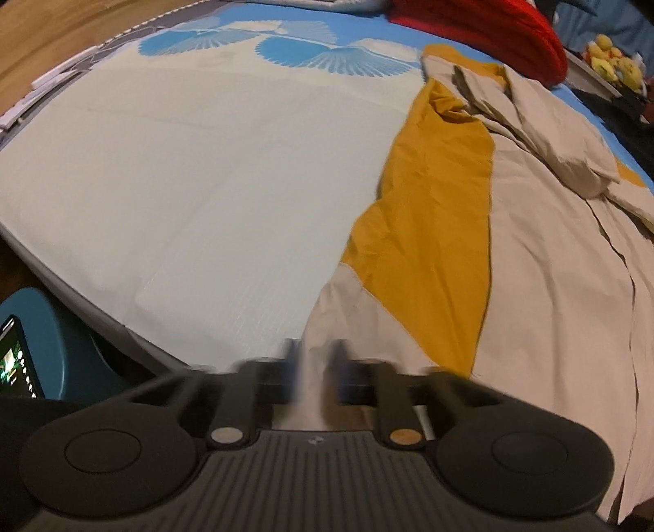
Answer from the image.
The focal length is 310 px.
From where this photo was taken, how far away is the surface at [462, 44], in centimetres? Answer in JSON.
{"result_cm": 66.3}

Would you say the beige-and-mustard garment located at [531, 253] or the surface at [483, 328] is farther from the camera? Answer in JSON.
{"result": "beige-and-mustard garment located at [531, 253]"}

In this picture, how far from the camera is the bed located at [204, 184], in centimetres? Answer in JSON.
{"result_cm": 25.0}

